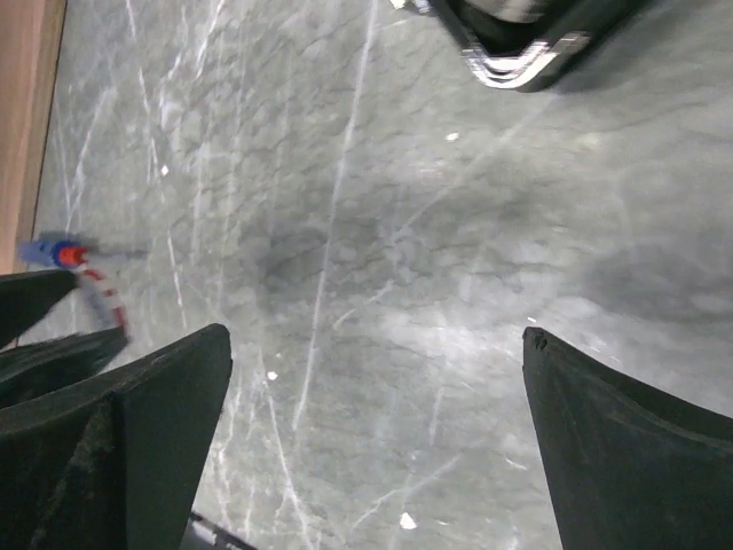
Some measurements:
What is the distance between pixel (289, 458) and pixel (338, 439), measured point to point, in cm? Approx. 4.9 centimetres.
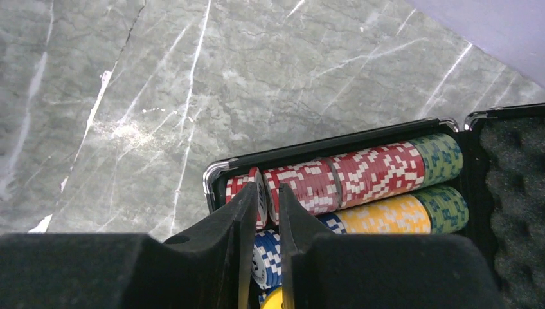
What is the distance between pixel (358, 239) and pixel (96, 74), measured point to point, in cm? Approx. 22.5 centimetres.
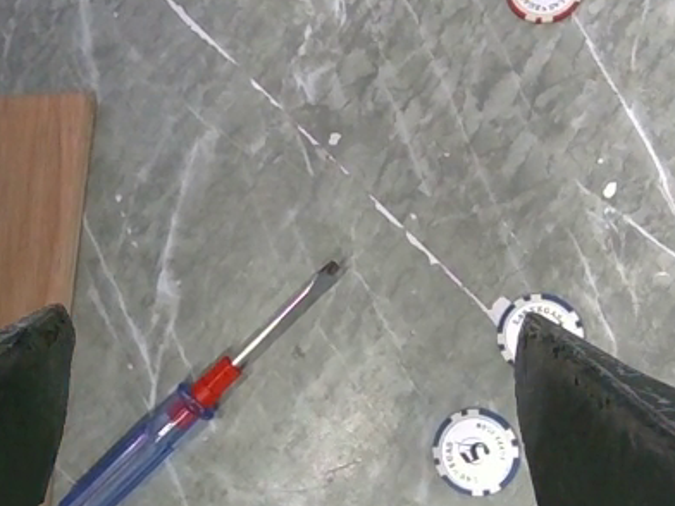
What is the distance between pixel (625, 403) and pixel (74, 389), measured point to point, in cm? Approx. 36.3 centimetres.
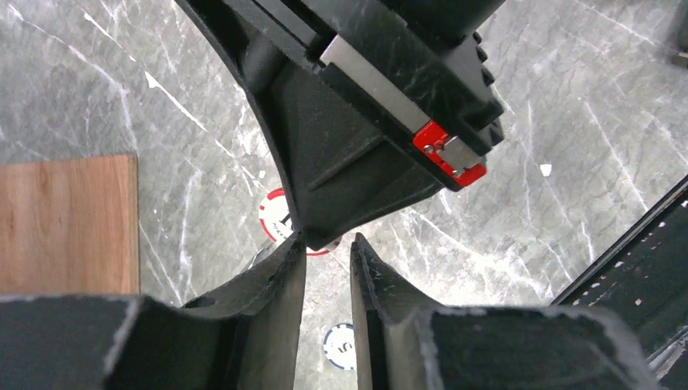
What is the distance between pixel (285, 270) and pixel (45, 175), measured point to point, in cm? Approx. 42.3 centimetres.
